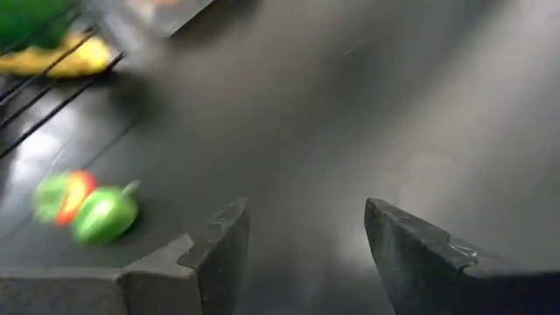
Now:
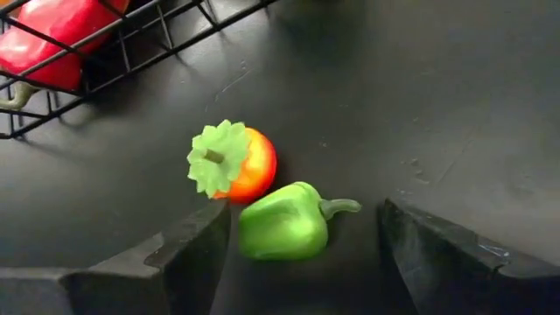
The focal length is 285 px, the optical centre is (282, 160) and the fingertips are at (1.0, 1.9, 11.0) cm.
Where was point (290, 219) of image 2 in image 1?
[94, 207]
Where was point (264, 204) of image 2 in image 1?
[81, 211]
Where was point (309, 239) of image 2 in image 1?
[107, 212]
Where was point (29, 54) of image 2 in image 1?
out of view
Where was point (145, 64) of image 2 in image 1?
out of view
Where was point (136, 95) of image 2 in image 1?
out of view
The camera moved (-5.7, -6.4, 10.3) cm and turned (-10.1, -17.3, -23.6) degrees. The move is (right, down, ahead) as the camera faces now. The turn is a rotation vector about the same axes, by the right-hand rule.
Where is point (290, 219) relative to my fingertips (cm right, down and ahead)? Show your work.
Same point in image 1: (94, 207)
Lens distortion: small
Corrected for the turn = (94, 207) rotated by (10.1, 17.3, 23.6) degrees = (204, 102)
Shift in y = 102 − 219 = -117 px
Pixels from centre = 102 − 160 = -58 px
Depth = (focal length × move down − pixels from centre × move ahead) ÷ shift = (285 × (-6.4) − (-58) × 10.3) ÷ (-117) = (-1824 − (-597.4)) ÷ (-117) = -1226.6 ÷ (-117) = 10.5 cm
Right of the camera = (x − centre x) × depth ÷ focal length = (290 − 282) × 10.5 ÷ 285 = 0.3 cm
Down from the camera = (y − centre y) × depth ÷ focal length = (219 − 160) × 10.5 ÷ 285 = 2.2 cm
Offset = (right, down, depth) − fingertips = (0.3, 2.2, 10.5) − (1.0, 1.9, 11.0) = (-0.7, 0.3, -0.5) cm
Between the fingers? yes
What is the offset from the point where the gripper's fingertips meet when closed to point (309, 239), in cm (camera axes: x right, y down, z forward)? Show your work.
Same point in image 1: (107, 212)
Lens distortion: small
Corrected for the turn = (107, 212) rotated by (10.1, 17.3, 23.6) degrees = (212, 110)
Shift in y = 110 − 239 = -129 px
Pixels from centre = 110 − 160 = -50 px
Depth = (focal length × move down − pixels from centre × move ahead) ÷ shift = (285 × (-6.4) − (-50) × 10.3) ÷ (-129) = (-1824 − (-515)) ÷ (-129) = -1309 ÷ (-129) = 10.1 cm
Right of the camera = (x − centre x) × depth ÷ focal length = (309 − 282) × 10.1 ÷ 285 = 1.0 cm
Down from the camera = (y − centre y) × depth ÷ focal length = (239 − 160) × 10.1 ÷ 285 = 2.8 cm
Offset = (right, down, depth) − fingertips = (1.0, 2.8, 10.1) − (1.0, 1.9, 11.0) = (0.0, 0.9, -0.9) cm
Between the fingers? yes
